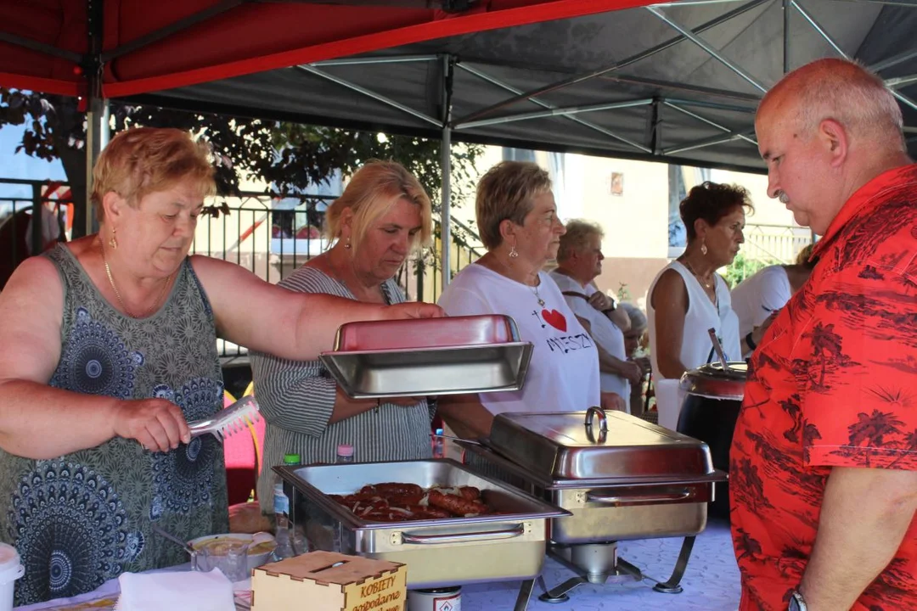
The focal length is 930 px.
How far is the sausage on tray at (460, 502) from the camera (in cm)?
159.8
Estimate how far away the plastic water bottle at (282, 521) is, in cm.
177.1
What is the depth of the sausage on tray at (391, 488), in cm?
174.8
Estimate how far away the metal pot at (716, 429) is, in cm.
200.4
